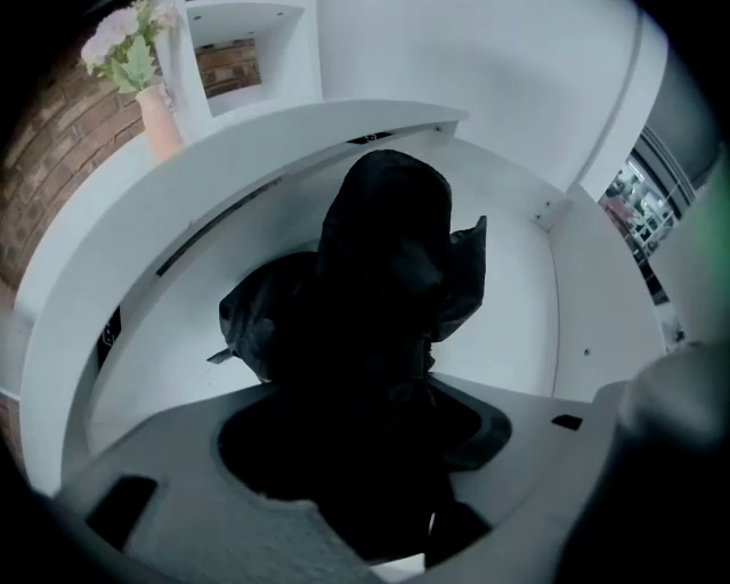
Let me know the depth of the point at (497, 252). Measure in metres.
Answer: About 0.190 meters
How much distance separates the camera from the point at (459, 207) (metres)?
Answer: About 0.214 meters
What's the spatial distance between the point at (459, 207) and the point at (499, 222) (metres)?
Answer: About 0.069 meters
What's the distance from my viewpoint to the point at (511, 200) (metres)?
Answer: About 0.232 meters
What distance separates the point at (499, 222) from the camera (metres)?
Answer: About 0.210 meters
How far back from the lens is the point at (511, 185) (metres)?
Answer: About 0.222 meters
